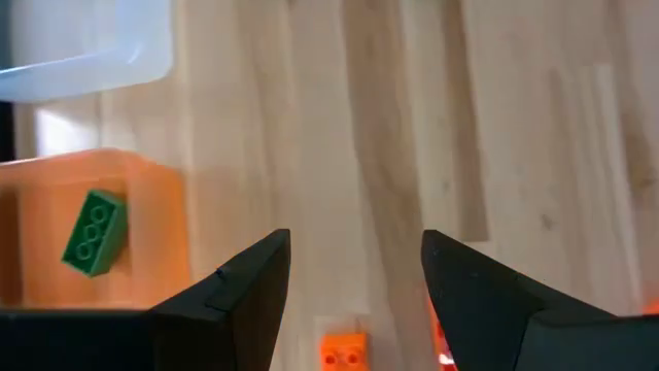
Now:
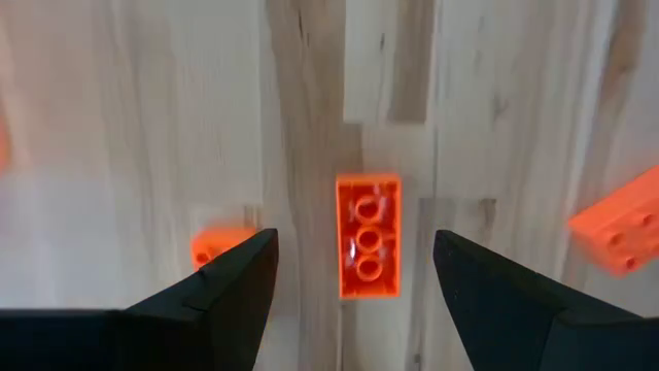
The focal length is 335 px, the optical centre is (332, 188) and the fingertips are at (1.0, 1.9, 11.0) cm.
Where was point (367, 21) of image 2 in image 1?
[433, 173]
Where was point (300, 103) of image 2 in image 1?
[391, 233]
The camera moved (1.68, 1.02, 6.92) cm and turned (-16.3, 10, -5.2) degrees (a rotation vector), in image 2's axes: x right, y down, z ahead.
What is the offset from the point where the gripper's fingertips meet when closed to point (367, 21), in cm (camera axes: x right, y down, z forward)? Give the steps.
Same point in image 1: (433, 173)
Lens distortion: small
Without the rotation = (433, 173) rotated by (16.3, -10, 5.2) degrees = (380, 83)
Disparity in y = 83 - 21 = 62 px
Pixels from centre = 83 - 188 = -105 px
Depth = (focal length * move down - pixels from centre * move ahead) / disparity = (335 * 1.02 - (-105) * 6.92) / 62 = (341.7 - (-726.6)) / 62 = 1068.3 / 62 = 17.2 cm
Right of the camera = (x - centre x) * depth / focal length = (367 - 332) * 17.2 / 335 = 1.8 cm
Down from the camera = (y - centre y) * depth / focal length = (21 - 188) * 17.2 / 335 = -8.6 cm
From the fingertips = (right, down, depth) - fingertips = (1.8, -8.6, 17.2) - (1.0, 1.9, 11.0) = (0.8, -10.5, 6.2) cm
Between the fingers? no
